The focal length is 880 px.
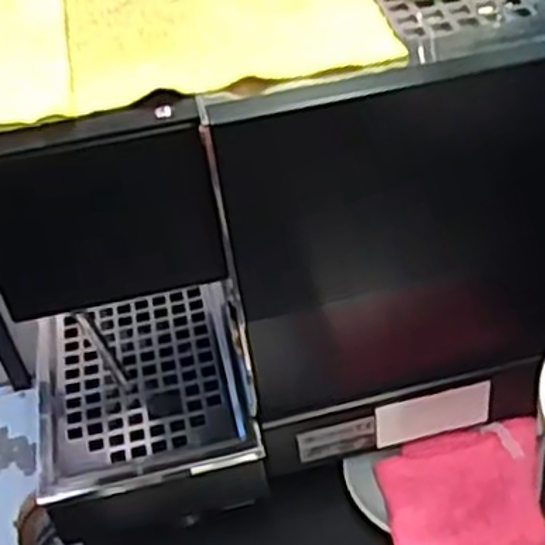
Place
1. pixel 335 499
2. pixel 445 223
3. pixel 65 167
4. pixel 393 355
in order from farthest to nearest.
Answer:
pixel 335 499
pixel 393 355
pixel 445 223
pixel 65 167

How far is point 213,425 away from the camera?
0.66m

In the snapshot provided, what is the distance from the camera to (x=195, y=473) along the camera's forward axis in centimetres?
63.1

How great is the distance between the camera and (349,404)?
2.125 feet

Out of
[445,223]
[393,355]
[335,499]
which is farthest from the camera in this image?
[335,499]

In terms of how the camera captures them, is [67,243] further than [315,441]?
No

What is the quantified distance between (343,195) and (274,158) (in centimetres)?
5.3

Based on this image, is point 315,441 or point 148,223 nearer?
point 148,223

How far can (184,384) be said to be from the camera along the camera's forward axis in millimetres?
684

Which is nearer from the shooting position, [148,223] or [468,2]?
[148,223]

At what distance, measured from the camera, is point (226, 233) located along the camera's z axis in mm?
483

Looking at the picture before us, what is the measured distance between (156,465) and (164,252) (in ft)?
0.69

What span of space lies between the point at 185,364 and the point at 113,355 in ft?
0.18

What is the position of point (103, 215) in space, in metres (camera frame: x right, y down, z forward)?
(-0.088, -0.030, 0.462)

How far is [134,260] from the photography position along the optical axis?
485mm

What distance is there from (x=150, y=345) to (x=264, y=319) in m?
0.18

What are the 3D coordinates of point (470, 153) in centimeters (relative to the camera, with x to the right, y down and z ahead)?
(11.0, -6.6, 48.2)

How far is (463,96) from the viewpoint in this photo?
448 millimetres

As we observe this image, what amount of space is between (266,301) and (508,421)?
0.29m

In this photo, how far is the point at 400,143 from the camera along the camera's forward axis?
46.2cm

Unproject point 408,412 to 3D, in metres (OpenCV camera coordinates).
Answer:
(0.104, 0.106, 0.664)

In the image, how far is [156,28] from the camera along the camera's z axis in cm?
53.2

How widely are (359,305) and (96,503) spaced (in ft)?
0.82
